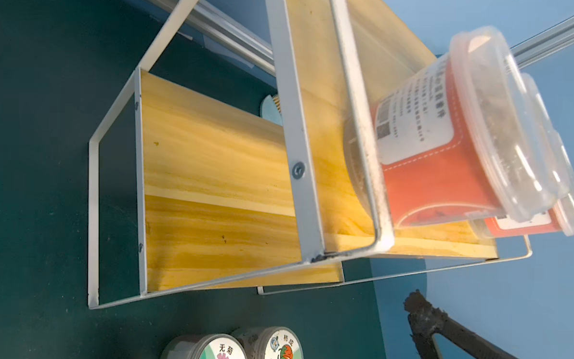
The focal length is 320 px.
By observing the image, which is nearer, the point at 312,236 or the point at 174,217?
the point at 312,236

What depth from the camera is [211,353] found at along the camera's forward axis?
1.126 feet

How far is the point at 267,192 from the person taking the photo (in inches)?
14.88

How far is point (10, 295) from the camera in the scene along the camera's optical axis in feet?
0.900

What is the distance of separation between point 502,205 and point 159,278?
0.224 meters

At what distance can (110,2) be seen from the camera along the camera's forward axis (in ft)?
1.512

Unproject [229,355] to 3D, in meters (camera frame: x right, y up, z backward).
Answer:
(-0.069, -0.194, -0.360)

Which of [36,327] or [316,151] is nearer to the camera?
[316,151]

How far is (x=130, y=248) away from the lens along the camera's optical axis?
38.2 cm

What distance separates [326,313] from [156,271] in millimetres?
480

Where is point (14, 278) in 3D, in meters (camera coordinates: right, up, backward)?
(-0.278, -0.094, -0.280)

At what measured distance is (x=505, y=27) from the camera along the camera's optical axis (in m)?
0.687

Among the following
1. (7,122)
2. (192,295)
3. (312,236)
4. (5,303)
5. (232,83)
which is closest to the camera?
(312,236)

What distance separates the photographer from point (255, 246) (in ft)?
1.115

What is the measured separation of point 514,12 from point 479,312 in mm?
527

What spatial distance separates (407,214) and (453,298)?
2.272 feet

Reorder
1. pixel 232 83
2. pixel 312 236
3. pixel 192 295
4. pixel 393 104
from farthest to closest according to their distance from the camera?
1. pixel 232 83
2. pixel 192 295
3. pixel 393 104
4. pixel 312 236

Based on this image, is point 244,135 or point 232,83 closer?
point 244,135

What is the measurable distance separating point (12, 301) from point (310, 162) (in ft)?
1.100

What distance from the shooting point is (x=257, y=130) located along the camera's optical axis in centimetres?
39.8

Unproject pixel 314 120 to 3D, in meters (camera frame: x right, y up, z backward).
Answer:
(0.011, 0.025, -0.158)

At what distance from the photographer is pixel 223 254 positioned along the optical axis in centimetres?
30.4

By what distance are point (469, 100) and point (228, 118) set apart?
10.27 inches
